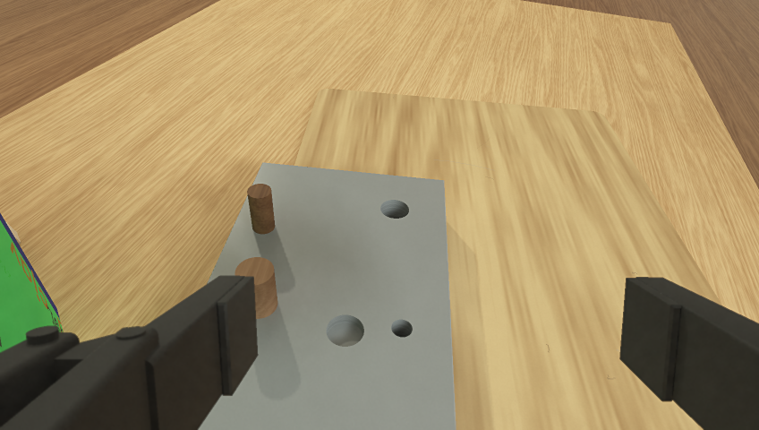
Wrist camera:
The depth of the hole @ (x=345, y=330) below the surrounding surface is 0.6 cm.
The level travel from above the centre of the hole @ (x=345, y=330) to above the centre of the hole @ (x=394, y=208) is 8.3 cm.
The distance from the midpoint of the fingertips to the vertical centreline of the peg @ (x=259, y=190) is 12.6 cm.
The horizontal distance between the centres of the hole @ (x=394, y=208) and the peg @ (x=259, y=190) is 7.0 cm.
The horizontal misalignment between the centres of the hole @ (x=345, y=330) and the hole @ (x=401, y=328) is 2.4 cm.
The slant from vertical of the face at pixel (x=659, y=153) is 90°.
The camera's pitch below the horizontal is 41°.
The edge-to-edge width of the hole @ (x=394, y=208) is 1.6 cm.
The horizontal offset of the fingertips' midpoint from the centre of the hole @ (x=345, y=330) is 5.0 cm.
